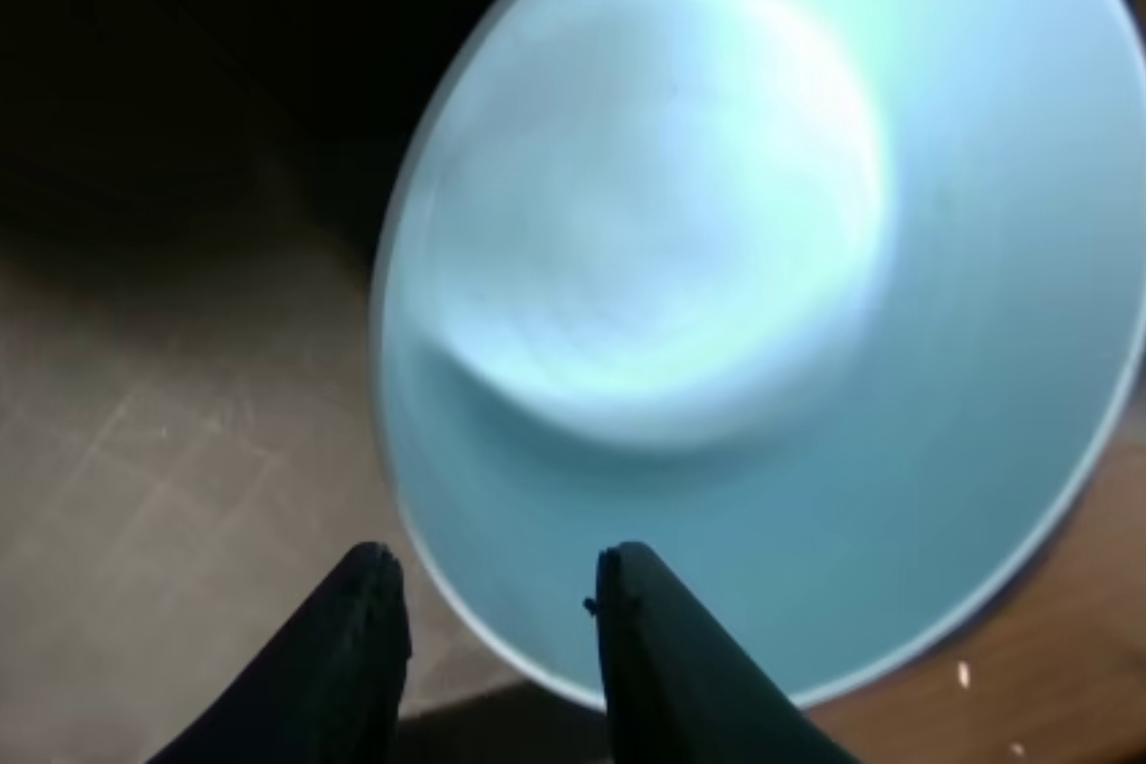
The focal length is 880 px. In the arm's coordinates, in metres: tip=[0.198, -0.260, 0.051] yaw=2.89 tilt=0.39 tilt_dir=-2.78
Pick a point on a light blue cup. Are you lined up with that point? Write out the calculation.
Light blue cup: pixel (776, 239)
Going straight down, the gripper lands at: (443, 519)
Offset right in the image ≈ 0.073 m
Offset up in the image ≈ 0.025 m
Image right, in the arm's axes = (cos(yaw), sin(yaw)) = (cos(2.89), sin(2.89)) = (-0.969, 0.249)
Image up, in the arm's axes = (-sin(yaw), cos(yaw)) = (-0.249, -0.969)
Move = offset right × image right + offset up × image up = 0.073 × (-0.969, 0.249) + 0.025 × (-0.249, -0.969) = (-0.077, -0.006) m
New position = tip + move = (0.198, -0.260) + (-0.077, -0.006) = (0.121, -0.266) m
Length of the move = √((-0.077)² + (-0.006)²) = 0.077 m
Lined up (within 0.02 m)? 0.077 ≥ 0.02, so no
